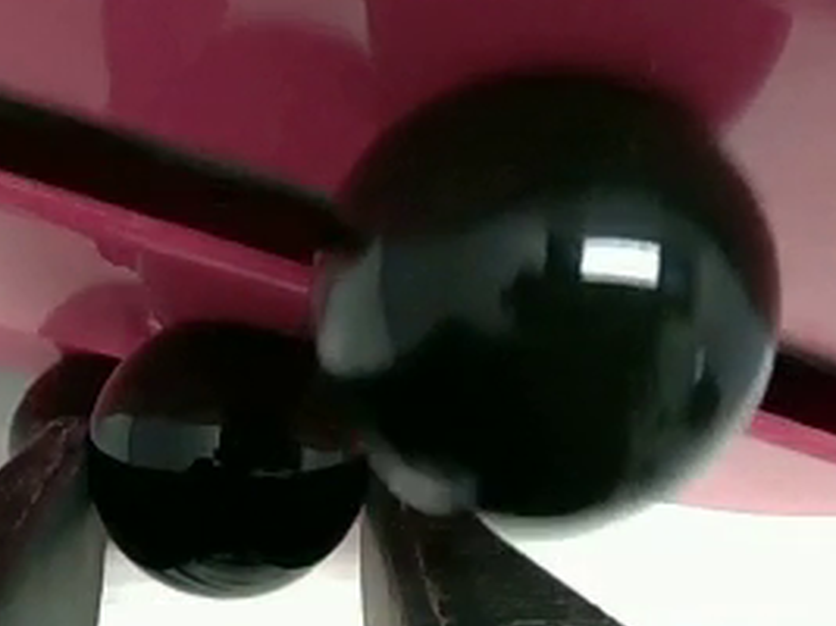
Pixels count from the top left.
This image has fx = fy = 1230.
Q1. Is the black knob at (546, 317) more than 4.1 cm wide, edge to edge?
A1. No

